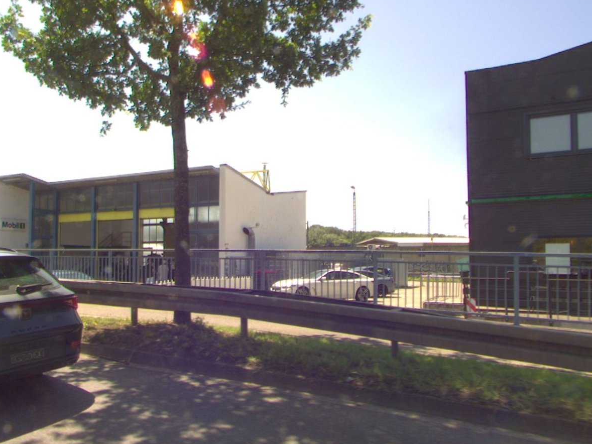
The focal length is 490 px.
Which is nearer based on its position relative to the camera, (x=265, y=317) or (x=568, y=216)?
(x=265, y=317)

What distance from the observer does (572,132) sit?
1476 cm

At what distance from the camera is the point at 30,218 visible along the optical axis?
27145 mm

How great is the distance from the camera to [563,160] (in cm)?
1469

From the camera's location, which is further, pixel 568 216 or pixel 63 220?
pixel 63 220

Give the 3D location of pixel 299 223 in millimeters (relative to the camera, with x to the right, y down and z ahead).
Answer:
(174, 107, 32974)

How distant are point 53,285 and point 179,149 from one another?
122 inches

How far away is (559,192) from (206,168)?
15096mm

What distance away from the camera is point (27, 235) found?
1157 inches

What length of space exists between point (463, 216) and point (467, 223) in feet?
0.88

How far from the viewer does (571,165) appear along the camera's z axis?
14.6 meters

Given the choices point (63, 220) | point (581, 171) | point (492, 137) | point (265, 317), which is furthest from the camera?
point (63, 220)

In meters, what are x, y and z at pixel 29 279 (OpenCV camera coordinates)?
(-2.57, 0.53, 4.54)

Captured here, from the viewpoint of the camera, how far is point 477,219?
15463mm

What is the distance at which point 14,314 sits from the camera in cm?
411

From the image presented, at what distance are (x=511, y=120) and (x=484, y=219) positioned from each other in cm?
294

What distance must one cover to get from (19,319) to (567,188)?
14.6 m

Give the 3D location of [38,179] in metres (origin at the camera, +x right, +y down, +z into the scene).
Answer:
(-14.88, -2.38, 27.47)

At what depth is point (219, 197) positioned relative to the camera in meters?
24.2

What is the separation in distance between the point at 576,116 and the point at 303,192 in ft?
66.6

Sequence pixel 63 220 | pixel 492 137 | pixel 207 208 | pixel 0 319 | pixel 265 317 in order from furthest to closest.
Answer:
pixel 63 220
pixel 207 208
pixel 492 137
pixel 265 317
pixel 0 319

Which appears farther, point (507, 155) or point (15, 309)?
point (507, 155)

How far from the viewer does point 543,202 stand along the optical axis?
14803 mm
